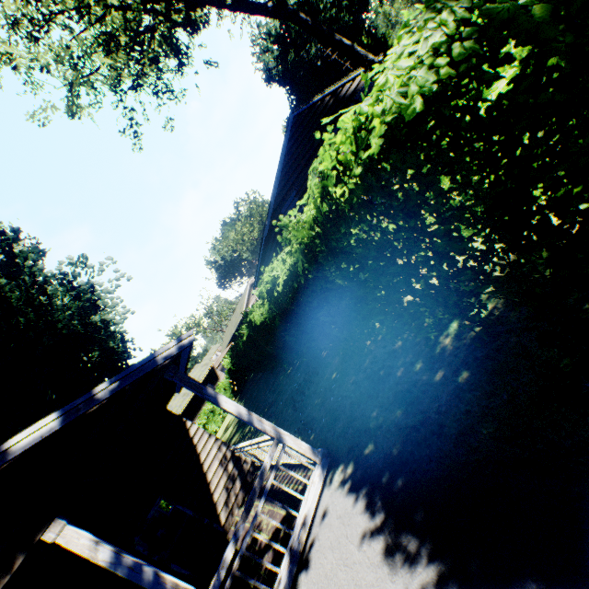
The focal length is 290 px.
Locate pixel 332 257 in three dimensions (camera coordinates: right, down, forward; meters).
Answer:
(0.54, -0.53, 4.17)

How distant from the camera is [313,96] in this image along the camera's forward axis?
5834 centimetres

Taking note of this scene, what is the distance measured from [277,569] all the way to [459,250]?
18.1 feet

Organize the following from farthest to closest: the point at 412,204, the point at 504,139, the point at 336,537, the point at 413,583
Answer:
1. the point at 336,537
2. the point at 413,583
3. the point at 412,204
4. the point at 504,139

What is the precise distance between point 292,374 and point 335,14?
73715 millimetres

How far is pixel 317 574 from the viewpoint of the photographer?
4.29 metres

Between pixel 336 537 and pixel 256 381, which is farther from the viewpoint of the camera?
pixel 256 381

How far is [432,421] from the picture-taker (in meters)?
3.94

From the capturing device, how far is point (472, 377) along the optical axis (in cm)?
372

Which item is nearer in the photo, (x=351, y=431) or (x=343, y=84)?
(x=351, y=431)

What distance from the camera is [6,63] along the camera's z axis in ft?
41.8

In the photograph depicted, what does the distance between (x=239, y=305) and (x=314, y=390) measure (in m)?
42.4

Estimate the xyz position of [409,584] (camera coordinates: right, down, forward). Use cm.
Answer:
(116, 292, 296)

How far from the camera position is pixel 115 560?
408cm

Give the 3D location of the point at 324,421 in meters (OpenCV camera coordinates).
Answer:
(0.72, 3.06, 7.13)

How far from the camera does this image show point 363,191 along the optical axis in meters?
2.91

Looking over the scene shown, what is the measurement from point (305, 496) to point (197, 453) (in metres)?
5.22

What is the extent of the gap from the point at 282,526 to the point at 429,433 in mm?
3131

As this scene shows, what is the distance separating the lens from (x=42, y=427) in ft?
13.3

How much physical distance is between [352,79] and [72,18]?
509 inches

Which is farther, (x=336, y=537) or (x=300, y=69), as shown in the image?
(x=300, y=69)

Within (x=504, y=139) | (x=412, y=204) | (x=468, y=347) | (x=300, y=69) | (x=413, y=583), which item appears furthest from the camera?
(x=300, y=69)

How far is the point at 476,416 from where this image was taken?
11.0 ft
